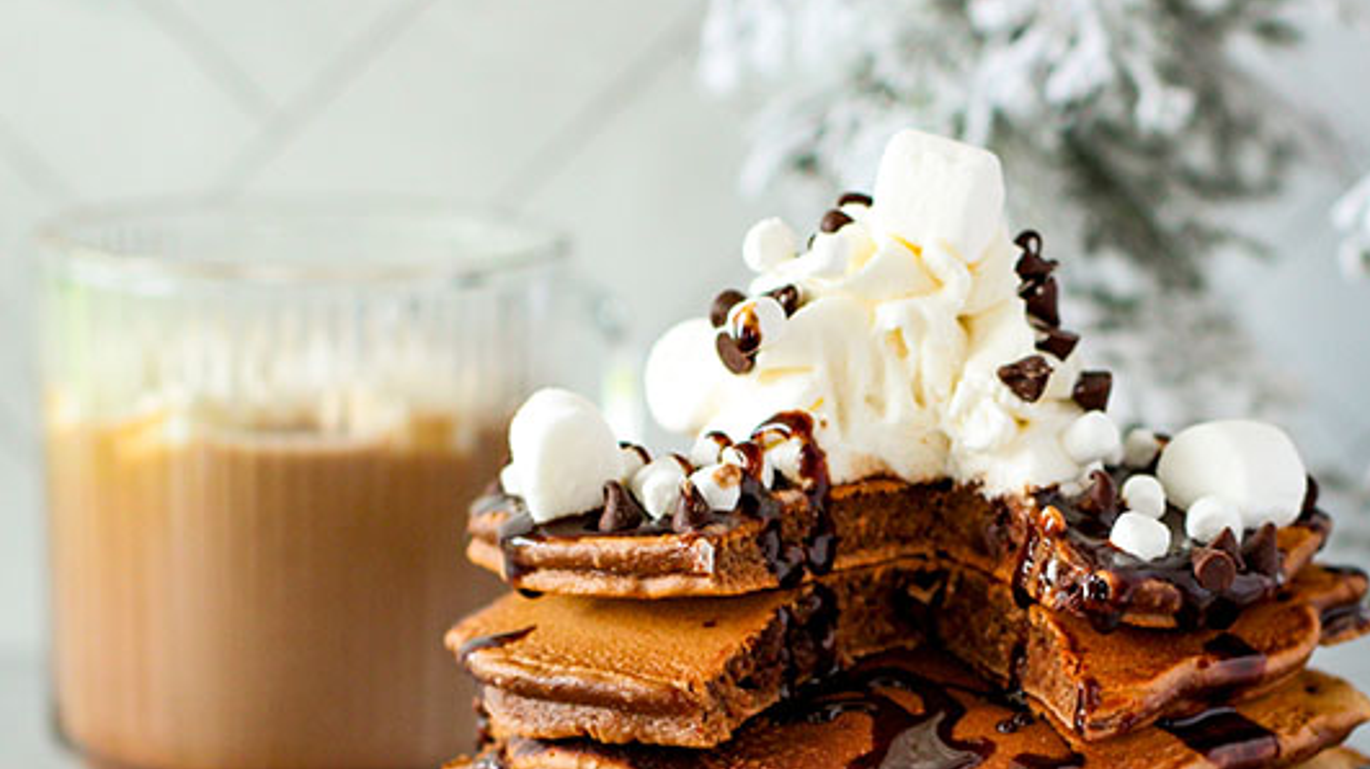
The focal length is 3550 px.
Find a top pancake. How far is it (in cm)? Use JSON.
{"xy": [873, 538], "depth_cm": 44.4}
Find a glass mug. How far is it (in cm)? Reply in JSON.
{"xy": [282, 481], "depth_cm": 53.8}
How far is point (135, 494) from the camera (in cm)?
54.6
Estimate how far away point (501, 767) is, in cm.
43.6
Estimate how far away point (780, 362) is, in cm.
43.2
